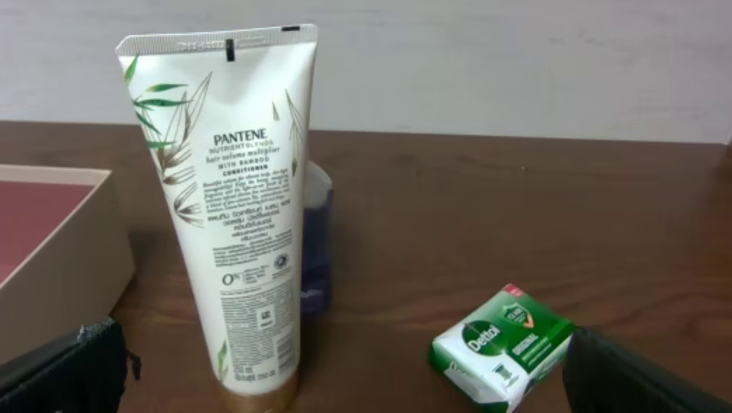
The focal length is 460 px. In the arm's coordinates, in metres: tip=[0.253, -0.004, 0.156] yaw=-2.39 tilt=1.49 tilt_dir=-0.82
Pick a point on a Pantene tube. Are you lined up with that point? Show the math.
Pantene tube: at (232, 224)
Going straight down, the gripper lands: below the image
Error right in the image ≈ -0.047 m
Error up in the image ≈ 0.097 m
Image right, in the arm's axes = (cos(yaw), sin(yaw)) = (cos(-2.39), sin(-2.39)) = (-0.731, -0.683)
Image up, in the arm's axes = (-sin(yaw), cos(yaw)) = (0.683, -0.731)
Move = error right × image right + error up × image up = -0.047 × (-0.731, -0.683) + 0.097 × (0.683, -0.731) = (0.101, -0.039) m
Target = tip + move = (0.253, -0.004) + (0.101, -0.039) = (0.354, -0.043) m
Distance to move = √(0.101² + (-0.039)²) = 0.108 m
Lined up (within 0.02 m)? 0.108 ≥ 0.02, so no
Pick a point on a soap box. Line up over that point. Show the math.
Soap box: at (499, 350)
Going straight down, the gripper lands: below the image
Error right in the image ≈ 0.095 m
Error up in the image ≈ 0.128 m
Image right, in the arm's axes = (cos(yaw), sin(yaw)) = (cos(-2.39), sin(-2.39)) = (-0.731, -0.683)
Image up, in the arm's axes = (-sin(yaw), cos(yaw)) = (0.683, -0.731)
Move = error right × image right + error up × image up = 0.095 × (-0.731, -0.683) + 0.128 × (0.683, -0.731) = (0.018, -0.158) m
Target = tip + move = (0.253, -0.004) + (0.018, -0.158) = (0.271, -0.162) m
Distance to move = √(0.018² + (-0.158)²) = 0.159 m
Lined up to begin with (within 0.02 m)? 0.159 ≥ 0.02, so no
